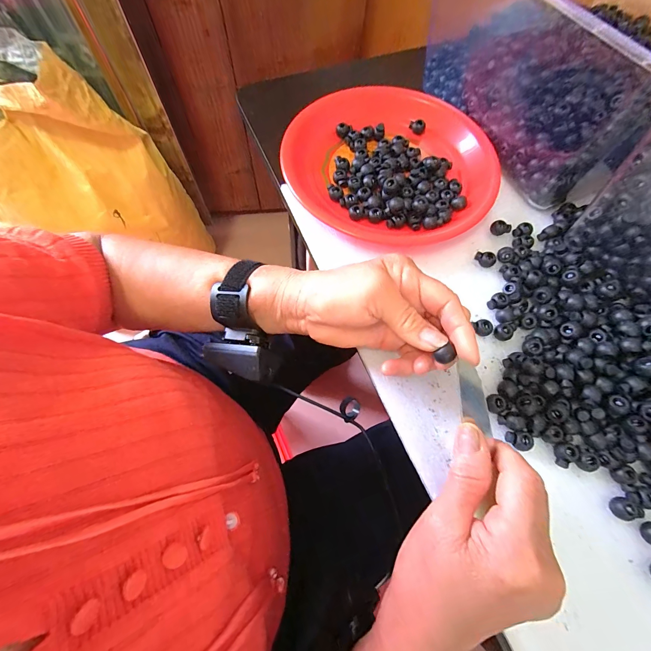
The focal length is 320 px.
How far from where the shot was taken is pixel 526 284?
0.301 metres

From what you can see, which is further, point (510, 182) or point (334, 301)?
point (510, 182)

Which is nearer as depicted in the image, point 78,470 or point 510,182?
point 78,470

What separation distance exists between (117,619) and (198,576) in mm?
43

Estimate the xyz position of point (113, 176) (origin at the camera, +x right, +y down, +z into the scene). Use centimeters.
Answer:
(-51.0, -35.9, 77.0)

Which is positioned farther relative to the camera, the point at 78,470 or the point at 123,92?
the point at 123,92

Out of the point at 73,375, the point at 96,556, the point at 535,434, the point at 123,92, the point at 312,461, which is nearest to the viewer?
the point at 96,556

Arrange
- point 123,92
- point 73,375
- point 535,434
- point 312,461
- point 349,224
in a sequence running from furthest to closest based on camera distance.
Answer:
point 123,92 → point 312,461 → point 349,224 → point 535,434 → point 73,375

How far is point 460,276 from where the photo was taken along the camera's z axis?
32.0 cm

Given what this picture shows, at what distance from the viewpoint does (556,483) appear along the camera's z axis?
9.80 inches

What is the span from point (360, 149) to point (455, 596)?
389mm

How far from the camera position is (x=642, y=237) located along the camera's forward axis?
10.09 inches

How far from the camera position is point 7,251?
0.209 meters

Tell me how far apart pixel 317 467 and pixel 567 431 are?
29.8 centimetres

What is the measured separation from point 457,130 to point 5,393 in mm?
461

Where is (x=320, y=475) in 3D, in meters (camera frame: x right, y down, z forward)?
(-0.007, 0.202, 0.432)

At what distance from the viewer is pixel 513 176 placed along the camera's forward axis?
0.362 metres

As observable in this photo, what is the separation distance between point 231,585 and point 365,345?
0.186m

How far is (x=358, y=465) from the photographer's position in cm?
43.0

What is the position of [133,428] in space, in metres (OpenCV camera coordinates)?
(-0.117, 0.063, 0.195)

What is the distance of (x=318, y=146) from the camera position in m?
0.364

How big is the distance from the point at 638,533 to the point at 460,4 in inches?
23.39

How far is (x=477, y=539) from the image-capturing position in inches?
6.78
